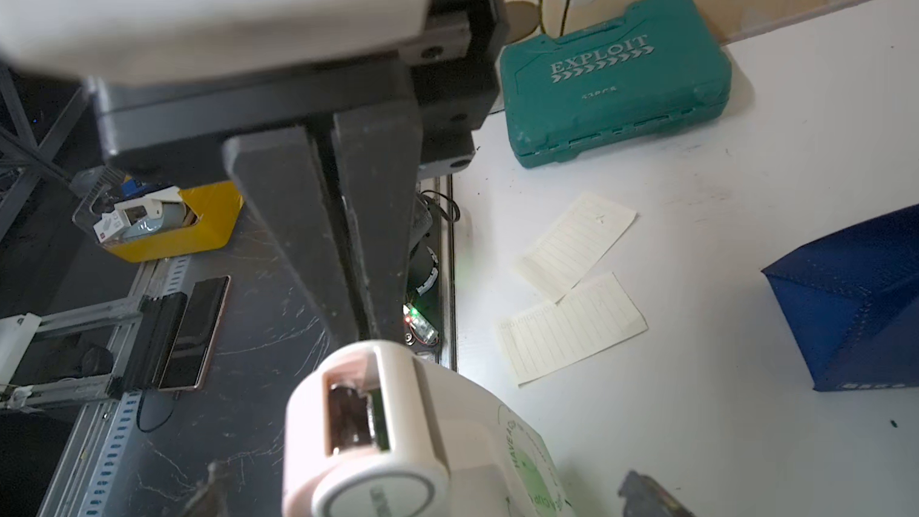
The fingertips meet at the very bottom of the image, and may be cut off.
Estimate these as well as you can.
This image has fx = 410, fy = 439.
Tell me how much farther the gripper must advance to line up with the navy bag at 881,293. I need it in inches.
Close to 6.9 in.

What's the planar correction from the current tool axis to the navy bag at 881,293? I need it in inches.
Move 12.0 in to the right and 1.7 in down.

